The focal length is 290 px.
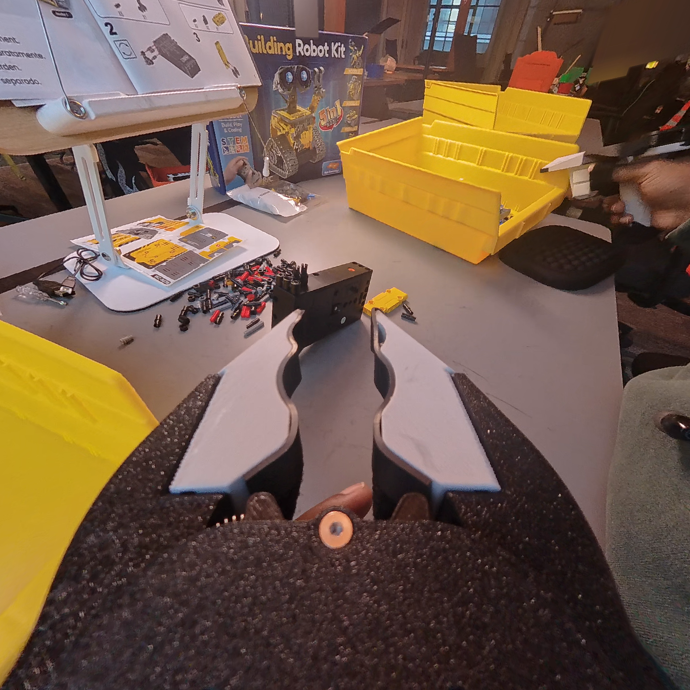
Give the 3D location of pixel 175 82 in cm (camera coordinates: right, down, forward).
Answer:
(-15.6, -24.1, 26.8)

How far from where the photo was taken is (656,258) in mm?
859

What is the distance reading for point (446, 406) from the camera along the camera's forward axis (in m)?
0.083

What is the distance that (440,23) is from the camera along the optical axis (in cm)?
419.7

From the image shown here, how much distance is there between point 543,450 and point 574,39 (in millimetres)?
5424

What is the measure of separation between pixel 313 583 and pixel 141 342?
296 millimetres

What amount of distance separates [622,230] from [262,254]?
50.6 cm

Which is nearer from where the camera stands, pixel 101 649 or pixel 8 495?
pixel 101 649

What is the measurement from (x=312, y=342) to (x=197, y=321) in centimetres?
12.6

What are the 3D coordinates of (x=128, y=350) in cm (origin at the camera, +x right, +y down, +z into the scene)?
(-19.7, 0.6, 26.4)

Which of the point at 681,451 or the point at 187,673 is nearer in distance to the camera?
the point at 187,673

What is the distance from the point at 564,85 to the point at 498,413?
381.4cm

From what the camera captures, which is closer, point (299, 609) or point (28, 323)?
point (299, 609)

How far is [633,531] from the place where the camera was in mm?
182

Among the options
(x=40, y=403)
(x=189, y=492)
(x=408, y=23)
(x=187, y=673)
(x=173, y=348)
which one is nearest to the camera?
(x=187, y=673)

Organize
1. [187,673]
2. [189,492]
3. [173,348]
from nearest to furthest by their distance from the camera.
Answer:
[187,673] → [189,492] → [173,348]

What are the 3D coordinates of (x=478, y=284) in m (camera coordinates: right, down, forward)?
(0.173, -0.078, 0.380)

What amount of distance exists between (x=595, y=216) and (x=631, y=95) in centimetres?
374.3

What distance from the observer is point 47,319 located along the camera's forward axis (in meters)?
0.285

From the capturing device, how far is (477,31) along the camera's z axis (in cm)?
422.5

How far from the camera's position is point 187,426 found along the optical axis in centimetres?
7.6

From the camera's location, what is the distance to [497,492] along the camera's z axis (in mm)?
62

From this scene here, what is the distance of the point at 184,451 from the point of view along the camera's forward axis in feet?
0.229
